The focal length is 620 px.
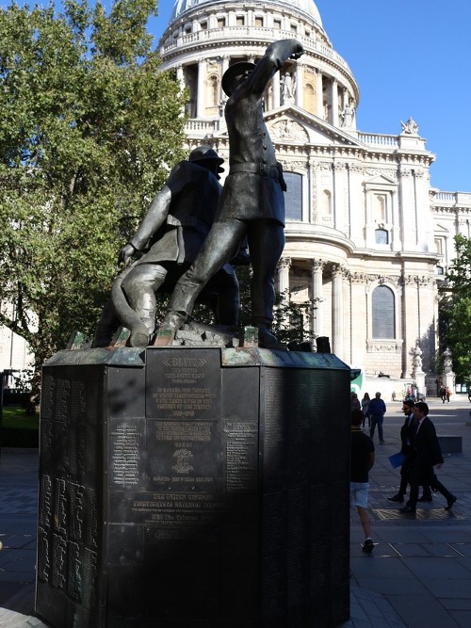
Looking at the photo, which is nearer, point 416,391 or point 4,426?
point 4,426

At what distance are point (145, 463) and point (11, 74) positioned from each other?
17954 millimetres

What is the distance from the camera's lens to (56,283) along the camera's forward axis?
1980 cm

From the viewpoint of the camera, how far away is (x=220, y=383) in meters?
4.44

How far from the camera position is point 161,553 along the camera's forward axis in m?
4.30

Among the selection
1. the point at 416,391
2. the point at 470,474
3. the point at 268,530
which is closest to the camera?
the point at 268,530

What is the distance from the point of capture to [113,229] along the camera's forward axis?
20172 millimetres

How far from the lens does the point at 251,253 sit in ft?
17.7

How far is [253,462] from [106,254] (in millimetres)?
15129

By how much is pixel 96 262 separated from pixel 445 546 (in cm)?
1369

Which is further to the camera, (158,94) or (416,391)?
(416,391)

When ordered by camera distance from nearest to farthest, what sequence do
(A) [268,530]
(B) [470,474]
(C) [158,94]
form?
(A) [268,530] < (B) [470,474] < (C) [158,94]

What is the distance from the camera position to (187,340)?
483 cm

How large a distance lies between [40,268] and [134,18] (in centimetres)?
1056

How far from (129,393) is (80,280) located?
632 inches

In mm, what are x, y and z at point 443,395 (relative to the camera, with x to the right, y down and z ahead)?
(14884, 5873, 44469)

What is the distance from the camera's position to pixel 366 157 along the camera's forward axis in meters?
52.4

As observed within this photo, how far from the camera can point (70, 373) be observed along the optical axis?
4895 millimetres

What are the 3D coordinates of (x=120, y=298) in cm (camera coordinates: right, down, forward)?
(-99, -13, 530)

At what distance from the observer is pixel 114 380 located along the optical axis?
14.6 ft

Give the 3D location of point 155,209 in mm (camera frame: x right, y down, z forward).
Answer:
(-702, -923, 5477)

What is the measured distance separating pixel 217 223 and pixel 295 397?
1.59 m

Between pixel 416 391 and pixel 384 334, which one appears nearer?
pixel 416 391
